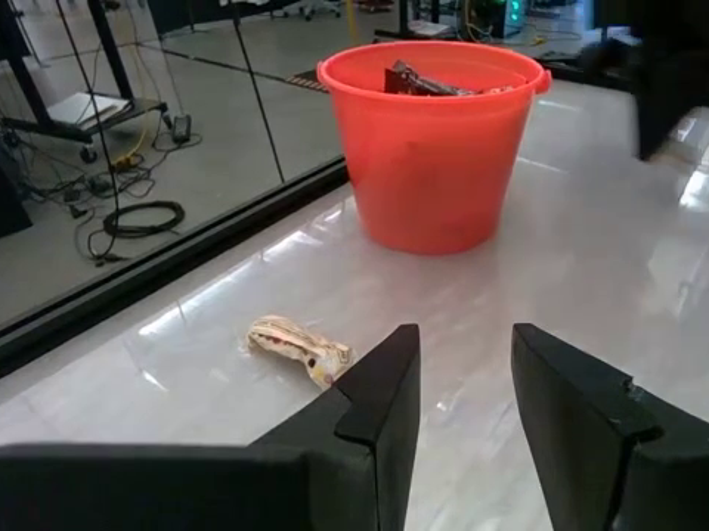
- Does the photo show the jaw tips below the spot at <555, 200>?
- Yes
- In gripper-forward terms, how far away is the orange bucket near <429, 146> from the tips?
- 8.3 inches
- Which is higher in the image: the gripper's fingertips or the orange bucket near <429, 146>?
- The orange bucket near <429, 146>
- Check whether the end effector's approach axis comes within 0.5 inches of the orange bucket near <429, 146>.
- No
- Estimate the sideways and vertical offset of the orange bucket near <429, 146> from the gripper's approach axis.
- 0.3 inches to the left / 1.0 inches up
